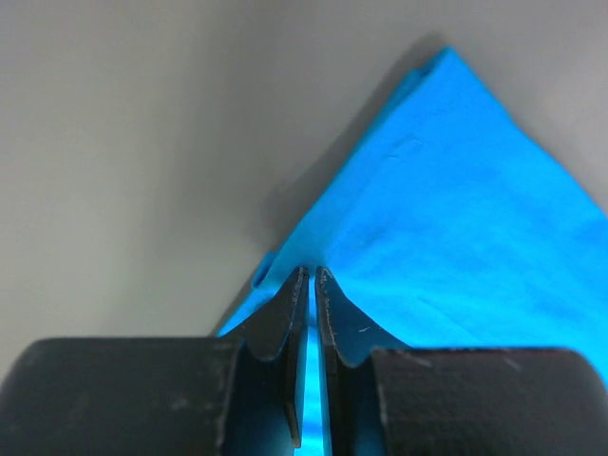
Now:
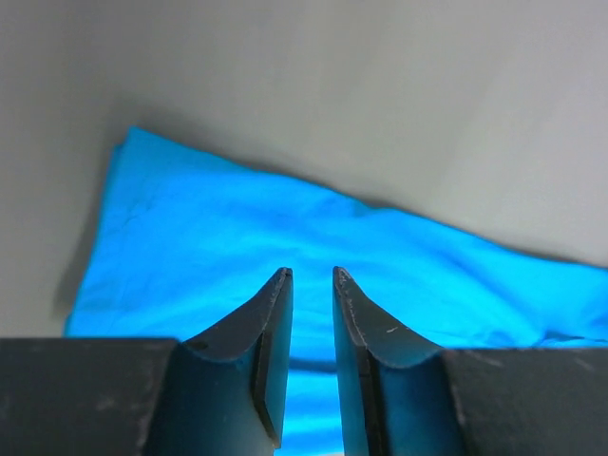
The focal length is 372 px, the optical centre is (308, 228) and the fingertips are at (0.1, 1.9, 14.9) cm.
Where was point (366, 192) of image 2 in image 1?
out of view
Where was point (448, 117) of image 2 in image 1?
out of view
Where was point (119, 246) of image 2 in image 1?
[362, 184]
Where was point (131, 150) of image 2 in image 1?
[434, 77]
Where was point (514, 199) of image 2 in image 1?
out of view
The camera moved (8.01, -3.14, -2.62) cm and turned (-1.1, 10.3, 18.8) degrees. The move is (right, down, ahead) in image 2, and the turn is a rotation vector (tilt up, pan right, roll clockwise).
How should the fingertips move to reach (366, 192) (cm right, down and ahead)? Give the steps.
Same point in image 1: out of view, so can't triangulate
Depth by eye ≈ 22.9 cm
Right of the camera = (x - centre x) · depth / focal length = (366 - 308) · 22.9 / 372 = 3.6 cm
Down from the camera = (y - centre y) · depth / focal length = (192 - 228) · 22.9 / 372 = -2.2 cm
Offset = (right, down, depth) - fingertips = (3.6, -2.2, 22.9) - (0.1, 1.9, 14.9) = (3.5, -4.1, 8.0) cm
If I closed now, would that point be between the fingertips? no
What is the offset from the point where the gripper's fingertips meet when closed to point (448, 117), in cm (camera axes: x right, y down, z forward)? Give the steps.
Same point in image 1: out of view, so can't triangulate
Depth by eye ≈ 22.9 cm
Right of the camera = (x - centre x) · depth / focal length = (448 - 308) · 22.9 / 372 = 8.6 cm
Down from the camera = (y - centre y) · depth / focal length = (117 - 228) · 22.9 / 372 = -6.8 cm
Offset = (right, down, depth) - fingertips = (8.6, -6.8, 22.9) - (0.1, 1.9, 14.9) = (8.5, -8.7, 8.0) cm
If I closed now, would that point be between the fingertips? no
